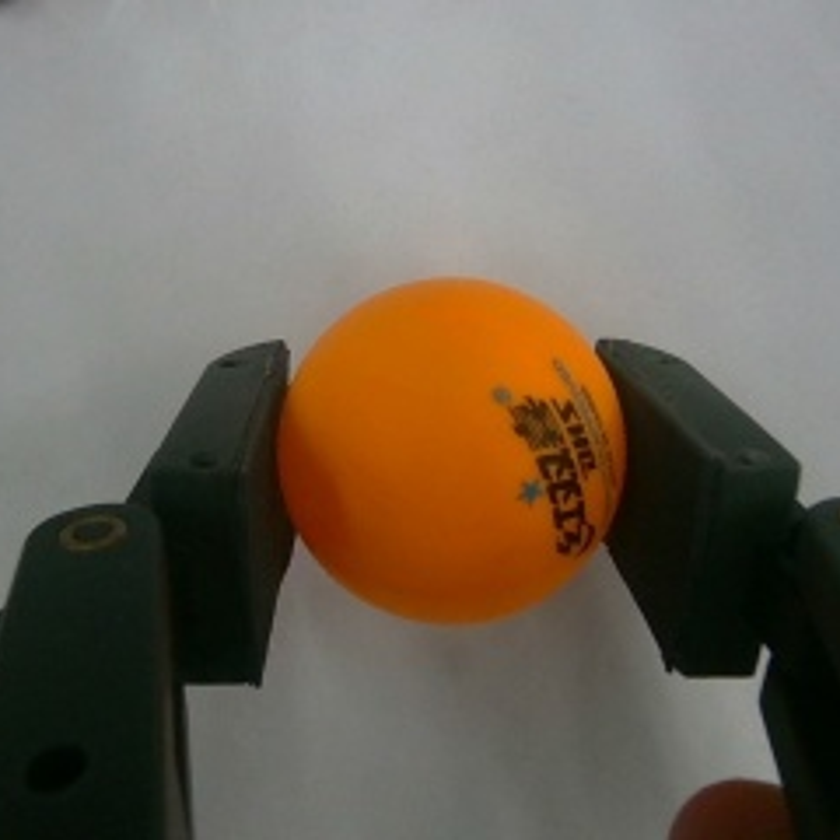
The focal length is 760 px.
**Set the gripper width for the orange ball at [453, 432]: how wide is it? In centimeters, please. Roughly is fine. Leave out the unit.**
4

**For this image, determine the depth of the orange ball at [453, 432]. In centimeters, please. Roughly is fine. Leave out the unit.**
8

